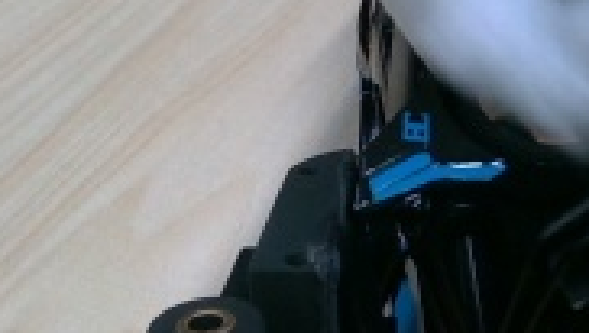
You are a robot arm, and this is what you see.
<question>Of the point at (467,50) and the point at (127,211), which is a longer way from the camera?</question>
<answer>the point at (127,211)</answer>
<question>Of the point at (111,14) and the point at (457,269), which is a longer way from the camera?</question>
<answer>the point at (111,14)</answer>
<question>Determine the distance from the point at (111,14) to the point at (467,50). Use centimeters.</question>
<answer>16.2 cm</answer>
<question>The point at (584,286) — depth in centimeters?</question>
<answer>7.9 cm</answer>
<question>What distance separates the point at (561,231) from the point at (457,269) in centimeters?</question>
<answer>1.3 cm</answer>
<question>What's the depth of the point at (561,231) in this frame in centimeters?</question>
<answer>7.8 cm</answer>
